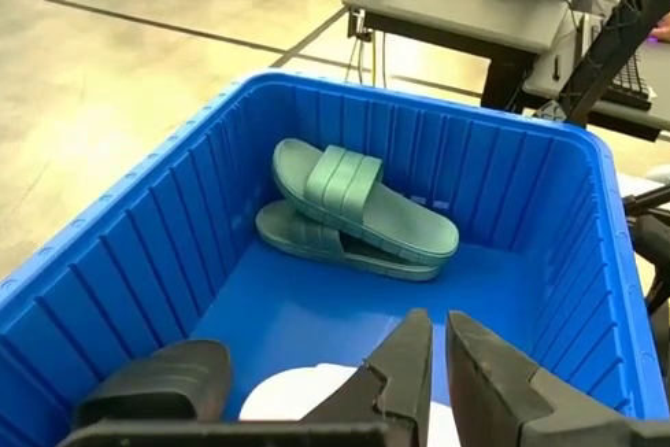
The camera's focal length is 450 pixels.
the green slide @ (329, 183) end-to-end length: 25 cm.
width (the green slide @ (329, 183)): 9 cm.
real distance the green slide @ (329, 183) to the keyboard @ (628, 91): 67 cm.
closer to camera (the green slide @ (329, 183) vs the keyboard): The green slide.
